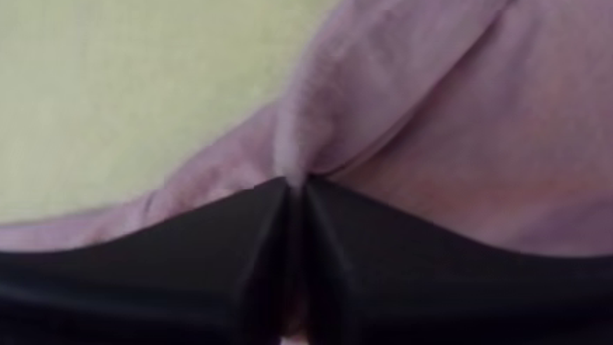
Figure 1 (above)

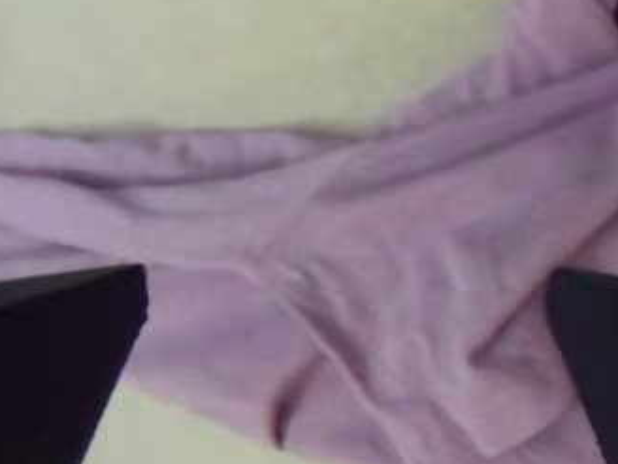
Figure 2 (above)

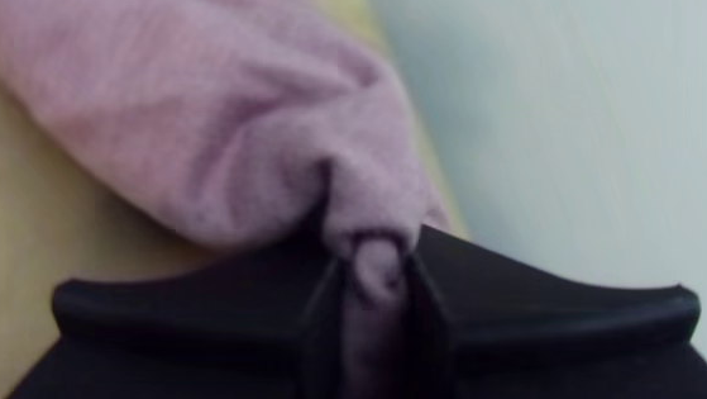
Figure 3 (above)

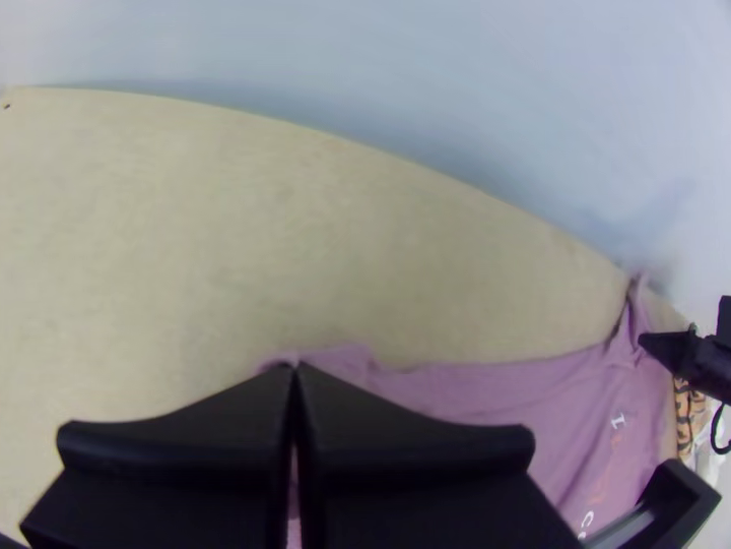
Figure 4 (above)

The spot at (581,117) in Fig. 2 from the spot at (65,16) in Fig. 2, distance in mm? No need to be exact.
~245 mm

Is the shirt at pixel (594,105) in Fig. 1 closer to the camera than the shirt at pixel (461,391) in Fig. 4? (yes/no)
yes

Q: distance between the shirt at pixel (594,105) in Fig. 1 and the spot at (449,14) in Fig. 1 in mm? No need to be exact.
~49 mm

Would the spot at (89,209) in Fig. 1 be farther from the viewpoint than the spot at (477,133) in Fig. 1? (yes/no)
yes

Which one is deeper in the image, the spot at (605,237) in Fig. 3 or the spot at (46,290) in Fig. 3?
the spot at (605,237) in Fig. 3

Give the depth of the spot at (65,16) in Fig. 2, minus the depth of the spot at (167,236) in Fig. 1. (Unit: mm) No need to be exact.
228 mm

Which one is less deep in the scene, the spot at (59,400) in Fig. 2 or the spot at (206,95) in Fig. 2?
the spot at (59,400) in Fig. 2

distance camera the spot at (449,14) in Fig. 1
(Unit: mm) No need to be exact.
~121 mm

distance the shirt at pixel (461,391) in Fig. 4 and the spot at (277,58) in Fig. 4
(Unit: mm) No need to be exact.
~269 mm

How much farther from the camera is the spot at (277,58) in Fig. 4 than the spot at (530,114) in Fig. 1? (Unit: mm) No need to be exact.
95 mm

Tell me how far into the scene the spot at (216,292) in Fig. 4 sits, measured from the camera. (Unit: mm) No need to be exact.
~190 mm

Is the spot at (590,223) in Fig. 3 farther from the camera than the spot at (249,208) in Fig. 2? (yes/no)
yes

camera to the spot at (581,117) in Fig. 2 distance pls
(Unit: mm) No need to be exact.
~169 mm

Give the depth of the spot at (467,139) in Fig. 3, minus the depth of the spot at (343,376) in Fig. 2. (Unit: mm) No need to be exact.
92 mm

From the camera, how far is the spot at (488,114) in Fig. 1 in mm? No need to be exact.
~123 mm

